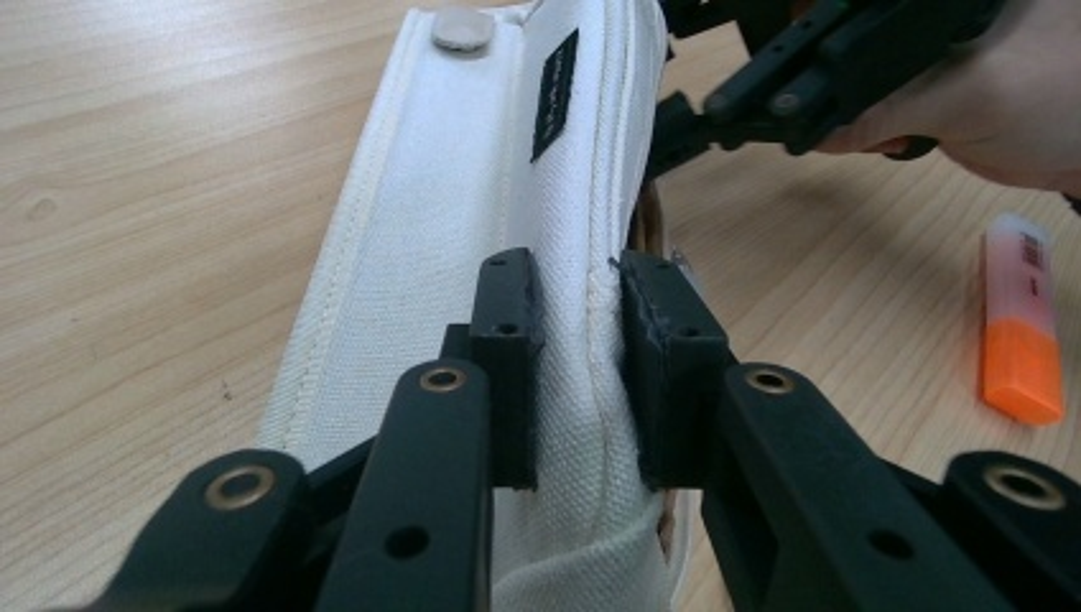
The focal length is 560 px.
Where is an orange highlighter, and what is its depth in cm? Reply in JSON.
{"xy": [1021, 345], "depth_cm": 22.0}
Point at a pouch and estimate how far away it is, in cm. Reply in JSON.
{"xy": [434, 218], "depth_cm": 19.7}
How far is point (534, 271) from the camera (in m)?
0.112
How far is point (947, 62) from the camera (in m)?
0.166
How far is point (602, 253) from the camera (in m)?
0.112
